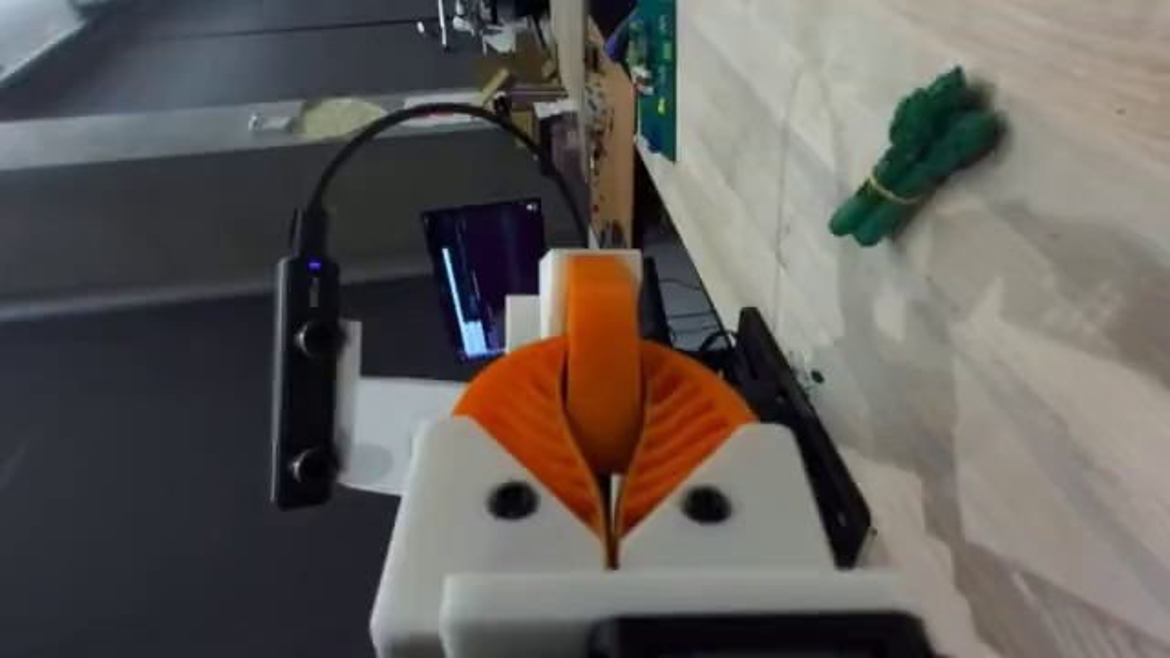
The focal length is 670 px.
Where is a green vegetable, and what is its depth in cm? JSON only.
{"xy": [914, 154], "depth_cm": 26.6}
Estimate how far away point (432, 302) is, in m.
3.77
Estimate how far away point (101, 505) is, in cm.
245.2
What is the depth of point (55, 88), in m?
3.97
